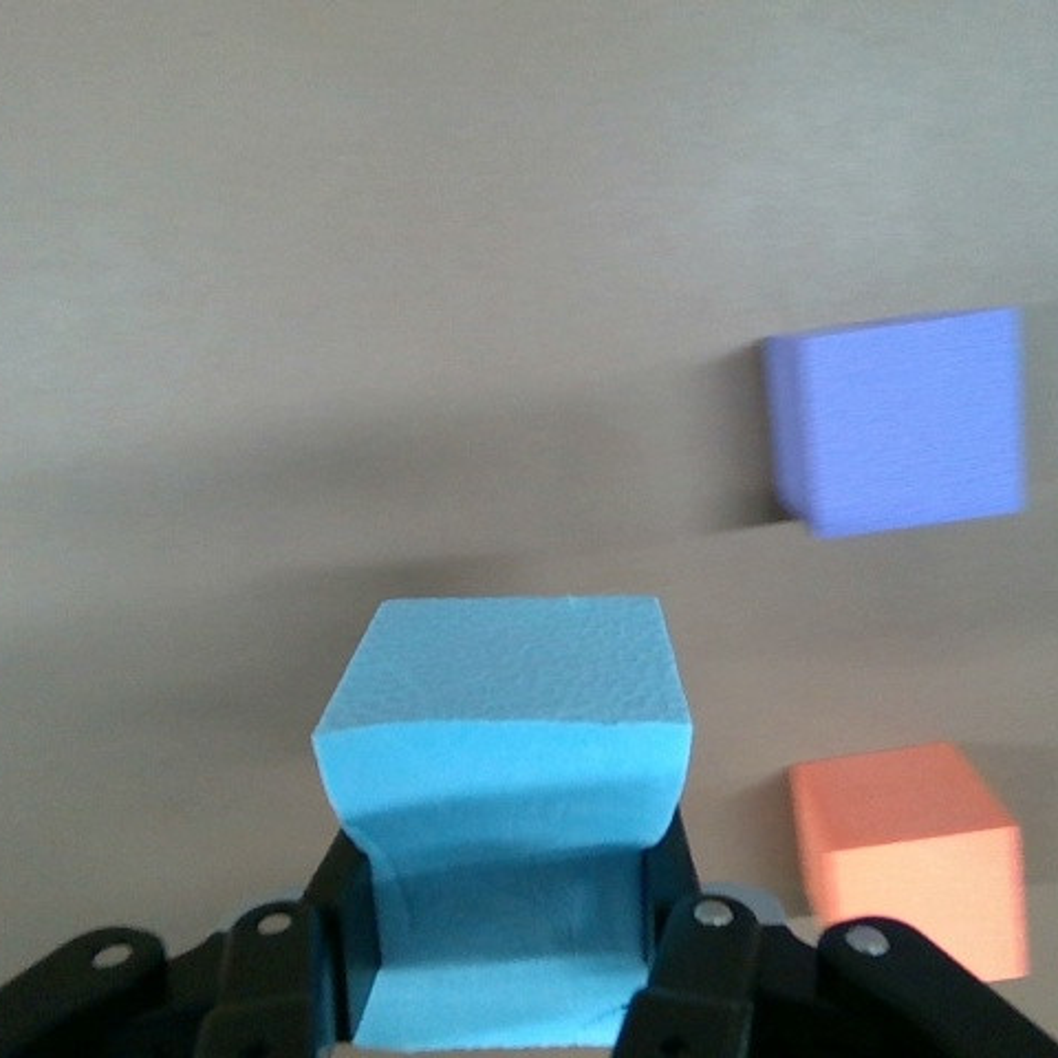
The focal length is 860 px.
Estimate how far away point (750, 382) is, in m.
0.30
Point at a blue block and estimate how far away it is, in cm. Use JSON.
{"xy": [898, 417], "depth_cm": 24.7}
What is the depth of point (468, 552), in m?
0.33
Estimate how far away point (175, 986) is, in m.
0.11
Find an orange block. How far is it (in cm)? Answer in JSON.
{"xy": [907, 838], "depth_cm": 28.7}
